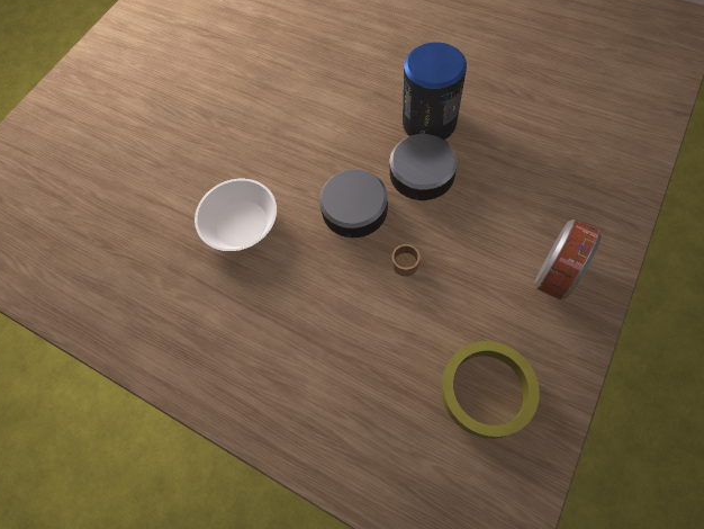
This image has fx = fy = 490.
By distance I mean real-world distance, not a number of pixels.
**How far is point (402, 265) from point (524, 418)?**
21.4 cm

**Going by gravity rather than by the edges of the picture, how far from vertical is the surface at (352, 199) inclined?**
90°

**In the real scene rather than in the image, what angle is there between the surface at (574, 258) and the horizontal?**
24°

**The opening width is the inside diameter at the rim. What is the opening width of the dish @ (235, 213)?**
9.8 cm

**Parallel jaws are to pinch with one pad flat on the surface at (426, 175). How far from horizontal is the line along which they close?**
90°

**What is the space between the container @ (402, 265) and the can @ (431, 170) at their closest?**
7.3 cm

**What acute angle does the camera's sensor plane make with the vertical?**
66°

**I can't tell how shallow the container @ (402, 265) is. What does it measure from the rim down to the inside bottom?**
1.8 cm

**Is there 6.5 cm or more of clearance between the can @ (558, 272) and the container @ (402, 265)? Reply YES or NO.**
YES

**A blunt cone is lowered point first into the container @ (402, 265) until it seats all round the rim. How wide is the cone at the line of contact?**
2.8 cm

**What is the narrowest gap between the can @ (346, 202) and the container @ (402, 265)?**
4.1 cm

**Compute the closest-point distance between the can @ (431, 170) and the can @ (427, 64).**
0.6 cm

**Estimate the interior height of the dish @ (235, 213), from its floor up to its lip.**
2.6 cm

